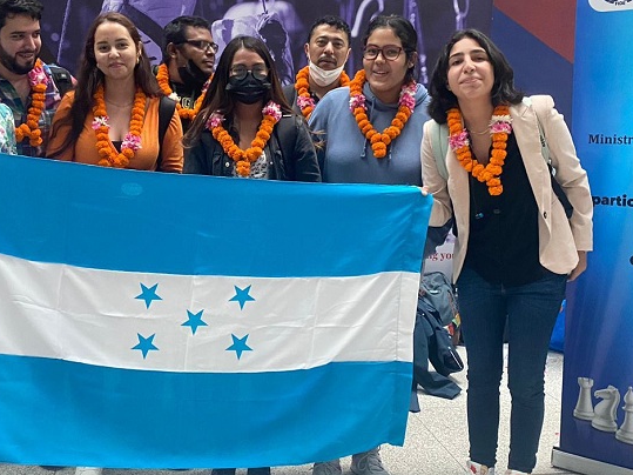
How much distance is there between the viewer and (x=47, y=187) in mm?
2036

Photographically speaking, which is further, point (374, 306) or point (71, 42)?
point (71, 42)

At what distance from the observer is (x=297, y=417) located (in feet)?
7.23

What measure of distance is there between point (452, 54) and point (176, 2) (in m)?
2.30

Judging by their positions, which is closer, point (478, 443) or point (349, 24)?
point (478, 443)

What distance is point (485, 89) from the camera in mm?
2205

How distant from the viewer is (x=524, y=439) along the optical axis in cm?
236

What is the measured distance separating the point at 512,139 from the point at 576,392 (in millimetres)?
1073

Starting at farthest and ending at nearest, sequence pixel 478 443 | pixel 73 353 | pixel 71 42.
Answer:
pixel 71 42 > pixel 478 443 > pixel 73 353

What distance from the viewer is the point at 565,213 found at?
228cm

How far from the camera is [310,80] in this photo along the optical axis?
3.20m

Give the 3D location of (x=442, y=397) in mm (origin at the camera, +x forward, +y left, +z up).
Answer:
(3604, -594, -757)

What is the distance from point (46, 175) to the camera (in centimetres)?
203

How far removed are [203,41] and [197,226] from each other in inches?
38.2

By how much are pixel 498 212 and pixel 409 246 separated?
11.2 inches

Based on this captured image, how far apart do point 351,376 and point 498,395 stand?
1.61 feet

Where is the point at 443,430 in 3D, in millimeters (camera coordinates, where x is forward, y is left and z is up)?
(3147, -522, -795)

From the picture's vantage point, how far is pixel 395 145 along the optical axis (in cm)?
250

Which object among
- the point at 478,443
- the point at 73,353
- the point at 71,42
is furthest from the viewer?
the point at 71,42

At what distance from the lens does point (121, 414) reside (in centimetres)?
209

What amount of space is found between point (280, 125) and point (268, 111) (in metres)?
0.07

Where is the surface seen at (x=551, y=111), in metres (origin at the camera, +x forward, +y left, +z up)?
(2.22, -0.70, 0.38)

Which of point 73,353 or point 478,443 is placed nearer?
point 73,353
